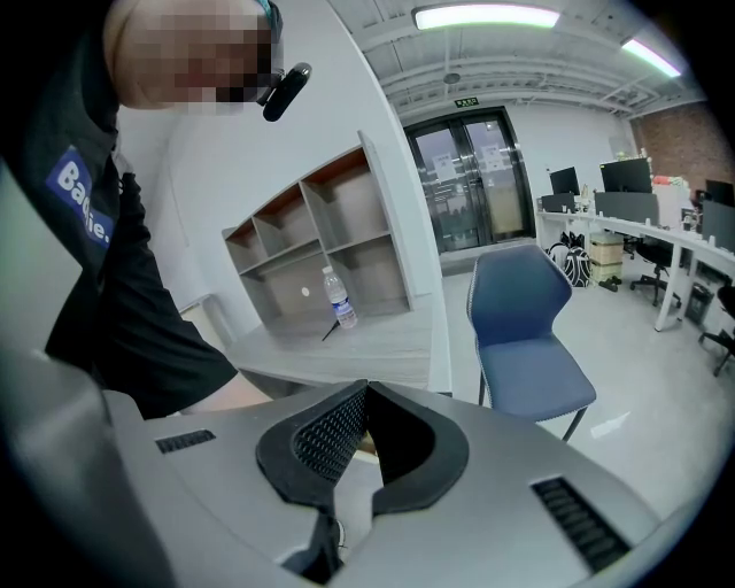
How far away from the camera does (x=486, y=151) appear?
209.7 cm

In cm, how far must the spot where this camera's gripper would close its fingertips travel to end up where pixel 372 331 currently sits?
45.2

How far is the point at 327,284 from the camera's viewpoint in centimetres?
57.3

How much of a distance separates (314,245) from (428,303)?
1.803 feet

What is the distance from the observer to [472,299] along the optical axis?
1.996 feet

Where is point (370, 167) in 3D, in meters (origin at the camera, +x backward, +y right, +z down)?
(-0.442, 0.008, -0.372)

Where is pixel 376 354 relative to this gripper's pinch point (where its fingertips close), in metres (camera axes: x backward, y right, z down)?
(-0.333, 0.029, 0.105)

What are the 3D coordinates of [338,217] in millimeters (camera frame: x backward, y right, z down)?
(-666, -119, -310)

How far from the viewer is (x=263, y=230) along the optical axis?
2.287 feet

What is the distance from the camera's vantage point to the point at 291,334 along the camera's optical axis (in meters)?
0.718

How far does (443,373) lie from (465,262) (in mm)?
2556

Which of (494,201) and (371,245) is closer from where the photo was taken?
(371,245)

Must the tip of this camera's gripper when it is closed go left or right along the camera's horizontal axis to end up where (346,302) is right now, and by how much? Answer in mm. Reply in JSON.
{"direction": "left", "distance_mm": 66}

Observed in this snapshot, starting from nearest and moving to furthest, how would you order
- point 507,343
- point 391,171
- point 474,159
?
1. point 391,171
2. point 507,343
3. point 474,159

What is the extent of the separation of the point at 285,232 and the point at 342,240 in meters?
0.319

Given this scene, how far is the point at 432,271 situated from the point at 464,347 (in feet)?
4.046

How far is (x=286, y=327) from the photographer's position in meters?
0.810

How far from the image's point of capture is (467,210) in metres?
2.718

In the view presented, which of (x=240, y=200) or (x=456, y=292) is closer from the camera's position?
(x=240, y=200)

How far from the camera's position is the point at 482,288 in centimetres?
60.3

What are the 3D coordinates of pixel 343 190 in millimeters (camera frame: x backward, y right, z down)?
(-613, -92, -404)

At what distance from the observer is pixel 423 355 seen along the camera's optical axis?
0.381 meters

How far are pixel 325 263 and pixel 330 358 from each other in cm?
45.9

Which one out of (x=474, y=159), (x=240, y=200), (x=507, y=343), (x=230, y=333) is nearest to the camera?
(x=507, y=343)

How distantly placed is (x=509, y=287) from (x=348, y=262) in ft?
2.185

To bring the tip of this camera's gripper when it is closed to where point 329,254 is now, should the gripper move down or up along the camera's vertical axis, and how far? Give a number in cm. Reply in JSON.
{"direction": "up", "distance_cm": 20.0}

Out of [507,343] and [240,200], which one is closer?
[507,343]
